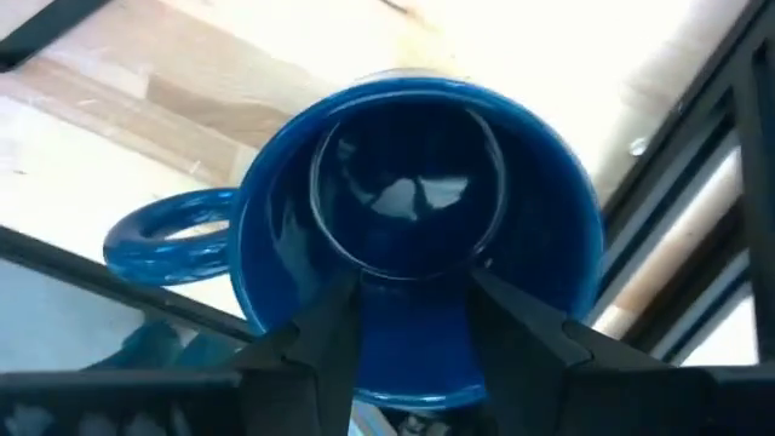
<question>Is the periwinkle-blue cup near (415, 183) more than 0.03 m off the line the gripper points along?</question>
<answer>no</answer>
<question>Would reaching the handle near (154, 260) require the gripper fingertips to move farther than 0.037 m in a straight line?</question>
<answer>yes</answer>
